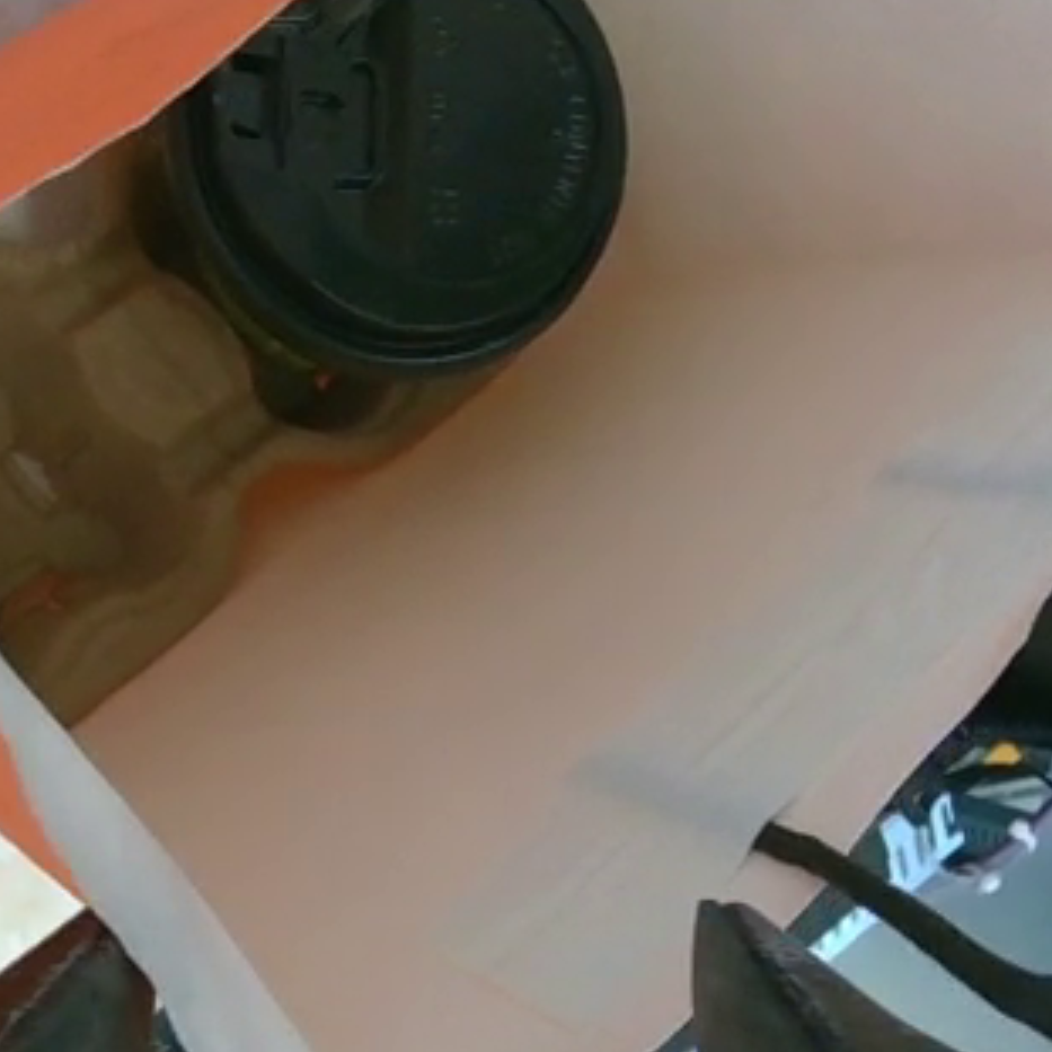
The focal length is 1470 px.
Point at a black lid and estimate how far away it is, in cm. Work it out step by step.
Position in the image: (400, 140)
Edges: (244, 315), (590, 17)
Size in the image = √((590 - 244)² + (315 - 17)²) = 457 px
True size ≈ 8.9 cm
Depth = focal length · true size / size in the image = 1470 · 8.9 / 457 = 28.6 cm
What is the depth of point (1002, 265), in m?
0.269
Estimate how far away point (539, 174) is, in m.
0.283
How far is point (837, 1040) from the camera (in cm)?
10.0
